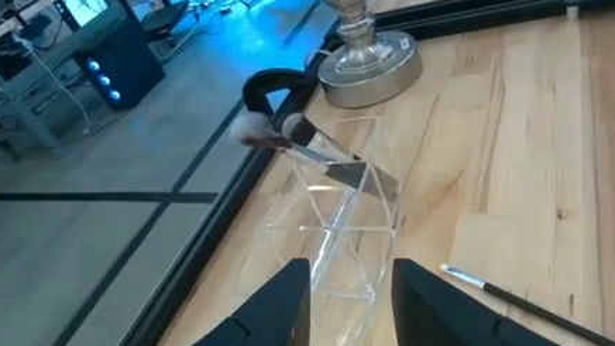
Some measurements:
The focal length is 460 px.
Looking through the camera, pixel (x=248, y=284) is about 0.40 meters away.
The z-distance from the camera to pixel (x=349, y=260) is 0.38 meters.
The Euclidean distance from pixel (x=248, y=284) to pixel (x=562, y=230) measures 0.26 meters.
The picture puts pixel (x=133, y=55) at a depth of 3.54 meters.
